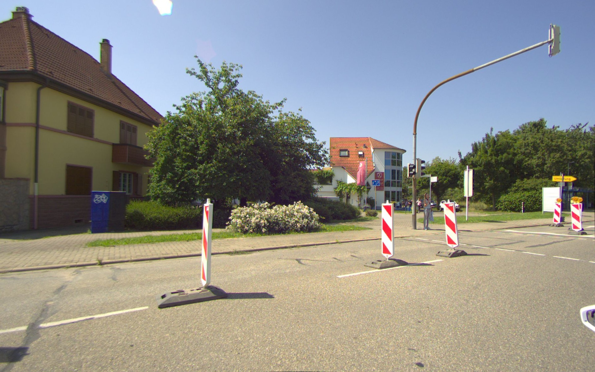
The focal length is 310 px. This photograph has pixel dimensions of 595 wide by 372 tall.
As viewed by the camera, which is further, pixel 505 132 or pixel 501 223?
pixel 505 132

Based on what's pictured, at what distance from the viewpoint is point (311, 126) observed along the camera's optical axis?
20551 mm

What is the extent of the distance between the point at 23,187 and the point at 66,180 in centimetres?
229

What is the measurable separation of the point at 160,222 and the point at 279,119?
30.3 feet

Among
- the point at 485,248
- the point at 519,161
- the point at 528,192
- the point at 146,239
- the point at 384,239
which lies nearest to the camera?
the point at 384,239

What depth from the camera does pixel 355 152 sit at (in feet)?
142

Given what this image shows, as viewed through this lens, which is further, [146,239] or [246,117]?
[246,117]

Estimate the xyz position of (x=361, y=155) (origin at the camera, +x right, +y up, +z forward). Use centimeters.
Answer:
(864, 443, 4274)

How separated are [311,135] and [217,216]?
786 cm

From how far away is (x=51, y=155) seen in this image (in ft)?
48.5

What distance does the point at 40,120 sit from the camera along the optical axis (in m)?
14.1

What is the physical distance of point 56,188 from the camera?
15066 millimetres

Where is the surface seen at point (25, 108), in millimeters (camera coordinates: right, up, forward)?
(-12162, 3379, 13546)

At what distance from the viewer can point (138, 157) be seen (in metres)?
19.9

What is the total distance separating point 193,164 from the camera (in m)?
14.6

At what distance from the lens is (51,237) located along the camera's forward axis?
30.1 ft

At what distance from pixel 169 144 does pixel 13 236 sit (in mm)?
6520

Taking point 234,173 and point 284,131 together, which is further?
point 284,131

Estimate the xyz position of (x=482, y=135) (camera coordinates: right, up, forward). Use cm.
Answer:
(2385, 656, 3985)

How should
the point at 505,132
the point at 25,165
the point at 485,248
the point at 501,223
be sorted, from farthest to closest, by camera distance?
1. the point at 505,132
2. the point at 501,223
3. the point at 25,165
4. the point at 485,248

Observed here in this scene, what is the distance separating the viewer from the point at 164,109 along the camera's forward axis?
1706 cm

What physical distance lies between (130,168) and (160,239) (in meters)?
14.3

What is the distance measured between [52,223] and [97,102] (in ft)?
22.7
